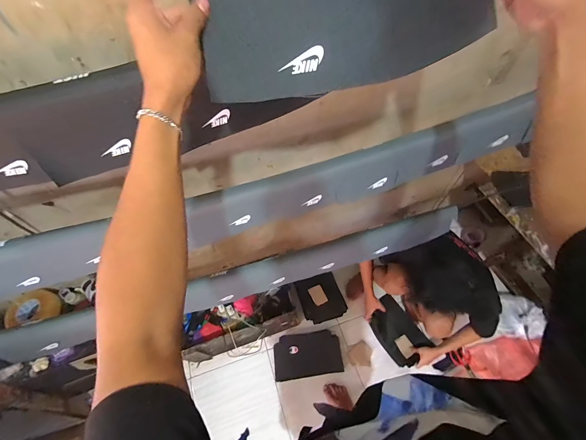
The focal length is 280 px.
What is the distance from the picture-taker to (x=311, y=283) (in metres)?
1.410

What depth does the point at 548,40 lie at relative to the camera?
319 millimetres

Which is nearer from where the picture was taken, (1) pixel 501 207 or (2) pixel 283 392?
(1) pixel 501 207

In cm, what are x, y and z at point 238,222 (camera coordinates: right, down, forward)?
(-13.3, 0.5, 67.3)

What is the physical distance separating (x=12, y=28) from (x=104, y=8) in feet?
0.465

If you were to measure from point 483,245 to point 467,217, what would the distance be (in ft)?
0.545

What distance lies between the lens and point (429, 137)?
2.263 ft

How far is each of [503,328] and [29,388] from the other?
1848 mm

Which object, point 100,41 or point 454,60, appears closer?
point 100,41

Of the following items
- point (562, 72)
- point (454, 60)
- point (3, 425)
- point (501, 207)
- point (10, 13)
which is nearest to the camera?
point (562, 72)

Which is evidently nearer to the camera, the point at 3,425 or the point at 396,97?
the point at 396,97

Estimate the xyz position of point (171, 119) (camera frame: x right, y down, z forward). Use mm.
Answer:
(-125, -104, 288)

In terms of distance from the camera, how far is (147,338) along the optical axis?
9.56 inches

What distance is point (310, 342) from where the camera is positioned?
134.1 centimetres

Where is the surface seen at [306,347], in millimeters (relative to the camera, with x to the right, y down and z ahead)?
(67, 608, 1333)

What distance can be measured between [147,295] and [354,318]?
4.143 ft

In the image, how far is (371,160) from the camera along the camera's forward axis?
794 millimetres

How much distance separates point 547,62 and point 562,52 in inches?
0.62

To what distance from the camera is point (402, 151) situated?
0.746 meters

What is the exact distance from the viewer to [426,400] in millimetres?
368

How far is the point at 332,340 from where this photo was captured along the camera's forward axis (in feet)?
4.417

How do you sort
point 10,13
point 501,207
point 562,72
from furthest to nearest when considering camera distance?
point 501,207
point 10,13
point 562,72

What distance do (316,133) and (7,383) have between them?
1288 millimetres
